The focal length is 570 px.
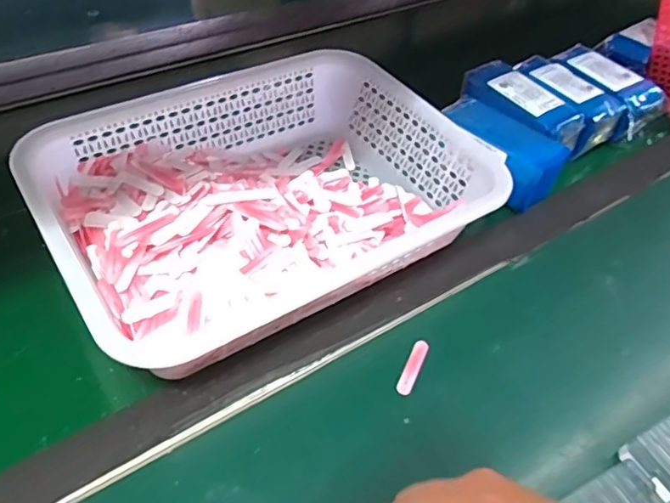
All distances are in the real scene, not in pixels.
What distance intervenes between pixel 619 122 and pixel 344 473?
505mm

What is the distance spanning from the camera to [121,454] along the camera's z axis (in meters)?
0.369

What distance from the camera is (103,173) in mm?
490

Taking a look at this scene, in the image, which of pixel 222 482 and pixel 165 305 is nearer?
pixel 222 482

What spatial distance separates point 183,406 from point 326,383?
10.4 centimetres

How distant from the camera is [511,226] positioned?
56.5 cm

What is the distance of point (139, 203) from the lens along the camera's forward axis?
1.514 feet

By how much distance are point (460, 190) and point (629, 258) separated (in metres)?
0.172

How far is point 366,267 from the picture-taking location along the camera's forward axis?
0.463 metres

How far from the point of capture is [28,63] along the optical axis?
0.661 metres

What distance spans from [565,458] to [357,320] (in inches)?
7.04

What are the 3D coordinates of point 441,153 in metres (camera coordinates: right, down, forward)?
(0.100, -0.093, 0.546)

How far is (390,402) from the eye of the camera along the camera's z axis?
16.66 inches

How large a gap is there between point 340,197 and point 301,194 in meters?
0.038

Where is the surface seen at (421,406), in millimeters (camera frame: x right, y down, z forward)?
(64, 115, 425)

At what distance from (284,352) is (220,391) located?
5.8cm

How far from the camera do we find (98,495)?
0.346m

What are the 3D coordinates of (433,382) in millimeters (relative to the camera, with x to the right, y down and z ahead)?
(75, 100, 439)

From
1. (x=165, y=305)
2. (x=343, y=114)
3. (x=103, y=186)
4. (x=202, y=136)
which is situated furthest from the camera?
(x=343, y=114)

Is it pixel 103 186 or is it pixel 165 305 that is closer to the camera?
pixel 165 305

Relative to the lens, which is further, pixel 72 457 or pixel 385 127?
pixel 385 127

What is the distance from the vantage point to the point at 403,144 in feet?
1.897

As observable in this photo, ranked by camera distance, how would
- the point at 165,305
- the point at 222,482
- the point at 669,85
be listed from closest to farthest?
the point at 222,482 → the point at 165,305 → the point at 669,85
